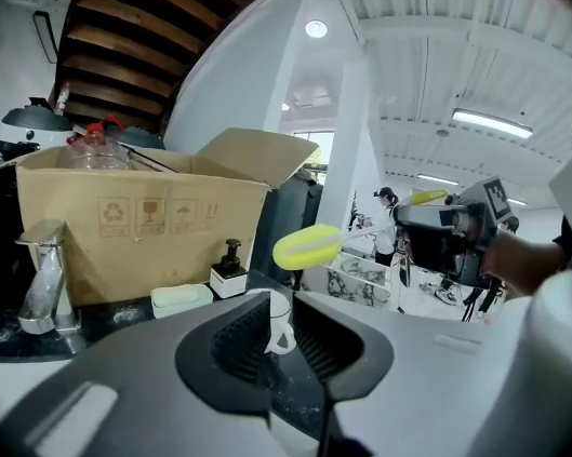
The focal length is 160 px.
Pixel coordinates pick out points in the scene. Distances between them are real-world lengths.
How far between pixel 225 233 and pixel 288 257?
0.25 meters

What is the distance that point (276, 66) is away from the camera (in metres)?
0.60

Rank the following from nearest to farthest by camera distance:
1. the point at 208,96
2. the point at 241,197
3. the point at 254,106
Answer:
the point at 241,197, the point at 254,106, the point at 208,96

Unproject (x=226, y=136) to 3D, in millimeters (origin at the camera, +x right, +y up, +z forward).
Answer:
(-295, 456, 705)

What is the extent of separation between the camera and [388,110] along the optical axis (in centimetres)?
209.1

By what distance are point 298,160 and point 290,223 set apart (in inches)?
27.14

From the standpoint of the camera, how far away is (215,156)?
0.63 meters

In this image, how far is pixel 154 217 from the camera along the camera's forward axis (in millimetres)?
235

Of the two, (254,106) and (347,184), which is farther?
(347,184)

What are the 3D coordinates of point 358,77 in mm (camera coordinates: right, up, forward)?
(717, 1427, 1114)

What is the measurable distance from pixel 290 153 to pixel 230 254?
38.2cm

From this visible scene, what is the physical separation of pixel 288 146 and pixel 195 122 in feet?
3.49

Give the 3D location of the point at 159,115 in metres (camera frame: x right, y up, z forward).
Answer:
(-1.418, 1.254, 1.273)

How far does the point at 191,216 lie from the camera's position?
29.2cm

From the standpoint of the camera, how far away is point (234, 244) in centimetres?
35.8

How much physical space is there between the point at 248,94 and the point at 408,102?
2.55 meters

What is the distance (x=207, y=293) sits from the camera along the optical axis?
1.103 feet

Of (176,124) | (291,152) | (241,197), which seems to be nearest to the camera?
(241,197)

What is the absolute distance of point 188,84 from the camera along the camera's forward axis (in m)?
1.25

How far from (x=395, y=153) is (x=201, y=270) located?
16.570 feet

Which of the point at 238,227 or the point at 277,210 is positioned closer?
the point at 238,227

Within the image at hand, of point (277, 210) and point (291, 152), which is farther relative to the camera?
point (277, 210)

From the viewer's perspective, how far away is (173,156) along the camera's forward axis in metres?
0.62
